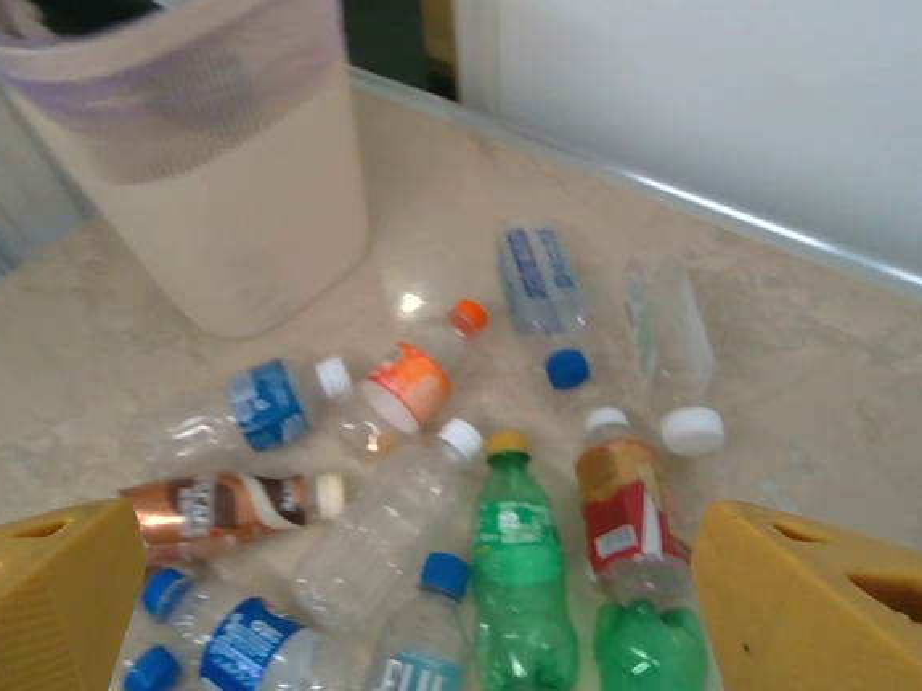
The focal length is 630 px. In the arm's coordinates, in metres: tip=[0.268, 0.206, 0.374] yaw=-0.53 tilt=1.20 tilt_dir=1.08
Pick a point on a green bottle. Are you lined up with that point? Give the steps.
Green bottle: at (521, 579)
Going straight down, the gripper lands: below the image
Offset right in the image ≈ 0.030 m
Offset up in the image ≈ 0.089 m
Image right, in the arm's axes = (cos(yaw), sin(yaw)) = (cos(-0.53), sin(-0.53)) = (0.863, -0.506)
Image up, in the arm's axes = (-sin(yaw), cos(yaw)) = (0.506, 0.863)
Move = offset right * image right + offset up * image up = 0.030 * (0.863, -0.506) + 0.089 * (0.506, 0.863) = (0.071, 0.062) m
Target = tip + move = (0.268, 0.206) + (0.071, 0.062) = (0.339, 0.268) m
Length of the move = sqrt(0.071^2 + 0.062^2) = 0.094 m
Lined up (within 0.02 m)? 0.094 >= 0.02, so no
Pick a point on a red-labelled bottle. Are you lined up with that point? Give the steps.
Red-labelled bottle: at (628, 515)
Going straight down, the gripper lands: below the image
Offset right in the image ≈ 0.097 m
Offset up in the image ≈ 0.119 m
Image right, in the arm's axes = (cos(yaw), sin(yaw)) = (cos(-0.53), sin(-0.53)) = (0.863, -0.506)
Image up, in the arm's axes = (-sin(yaw), cos(yaw)) = (0.506, 0.863)
Move = offset right * image right + offset up * image up = 0.097 * (0.863, -0.506) + 0.119 * (0.506, 0.863) = (0.144, 0.054) m
Target = tip + move = (0.268, 0.206) + (0.144, 0.054) = (0.412, 0.260) m
Length of the move = sqrt(0.144^2 + 0.054^2) = 0.154 m
Lined up (within 0.02 m)? 0.154 >= 0.02, so no
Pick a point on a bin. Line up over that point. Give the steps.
Bin: at (240, 193)
Going straight down, the gripper lands: below the image
Offset right in the image ≈ -0.150 m
Offset up in the image ≈ 0.329 m
Image right, in the arm's axes = (cos(yaw), sin(yaw)) = (cos(-0.53), sin(-0.53)) = (0.863, -0.506)
Image up, in the arm's axes = (-sin(yaw), cos(yaw)) = (0.506, 0.863)
Move = offset right * image right + offset up * image up = -0.150 * (0.863, -0.506) + 0.329 * (0.506, 0.863) = (0.037, 0.360) m
Target = tip + move = (0.268, 0.206) + (0.037, 0.360) = (0.305, 0.566) m
Length of the move = sqrt(0.037^2 + 0.360^2) = 0.362 m
Lined up already (within 0.02 m)? 0.362 >= 0.02, so no
